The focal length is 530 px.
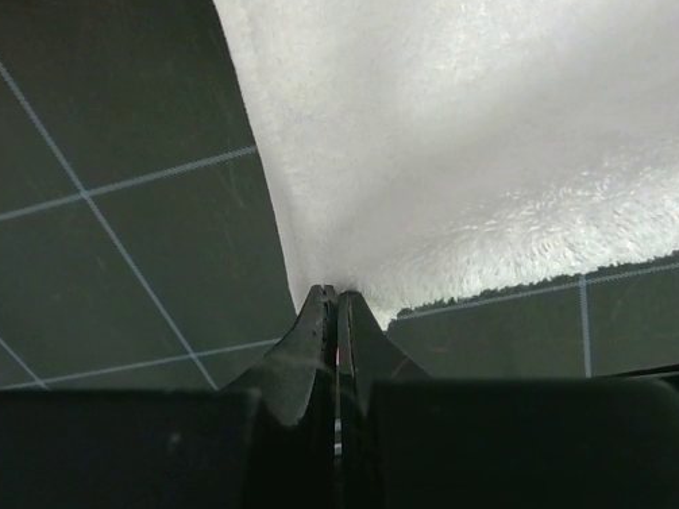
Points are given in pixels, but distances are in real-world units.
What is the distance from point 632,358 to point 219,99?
245 millimetres

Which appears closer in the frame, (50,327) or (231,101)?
(231,101)

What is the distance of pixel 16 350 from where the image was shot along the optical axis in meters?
0.31

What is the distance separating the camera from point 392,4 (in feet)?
0.57

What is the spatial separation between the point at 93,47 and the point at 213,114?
49mm

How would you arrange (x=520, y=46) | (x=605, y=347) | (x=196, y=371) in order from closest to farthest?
1. (x=520, y=46)
2. (x=605, y=347)
3. (x=196, y=371)

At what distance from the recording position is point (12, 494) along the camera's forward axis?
0.03 meters

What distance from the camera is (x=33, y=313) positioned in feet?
0.94

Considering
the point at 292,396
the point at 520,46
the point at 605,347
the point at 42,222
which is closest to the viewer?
the point at 292,396

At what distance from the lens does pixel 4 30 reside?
0.19m

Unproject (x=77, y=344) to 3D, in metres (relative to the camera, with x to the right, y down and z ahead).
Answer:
(-0.147, 0.051, 0.300)

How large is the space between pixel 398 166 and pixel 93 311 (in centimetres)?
18.7

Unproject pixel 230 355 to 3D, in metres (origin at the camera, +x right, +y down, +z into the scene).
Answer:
(-0.061, 0.056, 0.298)

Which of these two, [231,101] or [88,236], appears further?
[88,236]

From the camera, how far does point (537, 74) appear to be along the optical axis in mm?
185

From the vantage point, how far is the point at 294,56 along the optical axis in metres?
0.18

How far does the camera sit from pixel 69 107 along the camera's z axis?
0.695 ft

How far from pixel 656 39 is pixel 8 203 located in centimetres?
27.3

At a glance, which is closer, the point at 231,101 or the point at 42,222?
the point at 231,101

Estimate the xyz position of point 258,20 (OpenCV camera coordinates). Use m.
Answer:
(-0.027, -0.079, 0.176)

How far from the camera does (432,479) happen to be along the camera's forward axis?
3.1 cm

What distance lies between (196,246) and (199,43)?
3.76 inches

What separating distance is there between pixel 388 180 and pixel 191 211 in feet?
0.32
